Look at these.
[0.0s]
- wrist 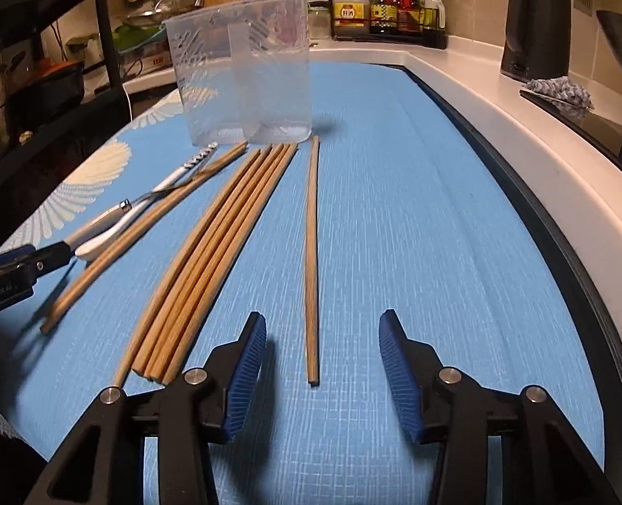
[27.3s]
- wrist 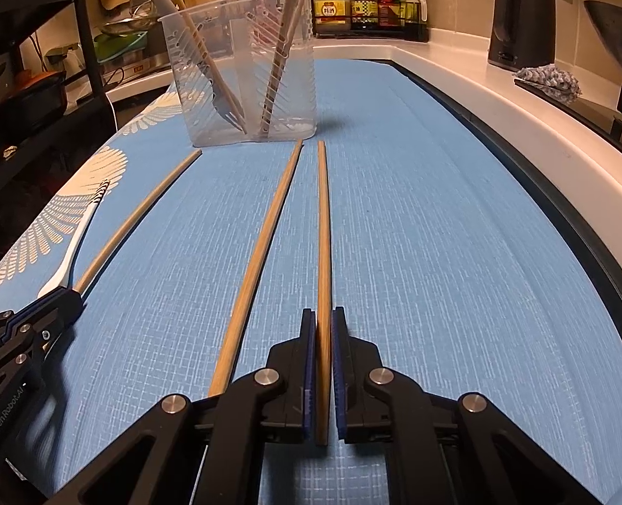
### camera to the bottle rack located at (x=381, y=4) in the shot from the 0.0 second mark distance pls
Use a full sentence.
The range from the camera to the bottle rack located at (x=381, y=4) in the shot from the 0.0 second mark is 78.3 centimetres.

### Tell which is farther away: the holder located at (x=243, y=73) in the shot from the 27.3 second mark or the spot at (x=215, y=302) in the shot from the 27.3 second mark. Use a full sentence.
Of the two, the holder located at (x=243, y=73) in the shot from the 27.3 second mark and the spot at (x=215, y=302) in the shot from the 27.3 second mark, the farther is the holder located at (x=243, y=73) in the shot from the 27.3 second mark.

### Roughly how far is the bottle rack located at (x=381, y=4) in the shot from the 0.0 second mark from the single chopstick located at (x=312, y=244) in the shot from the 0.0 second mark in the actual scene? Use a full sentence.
In the real scene, the bottle rack located at (x=381, y=4) in the shot from the 0.0 second mark and the single chopstick located at (x=312, y=244) in the shot from the 0.0 second mark are separated by 109.7 centimetres, point to point.

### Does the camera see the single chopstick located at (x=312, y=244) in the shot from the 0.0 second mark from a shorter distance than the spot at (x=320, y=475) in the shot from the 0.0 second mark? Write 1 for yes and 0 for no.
0

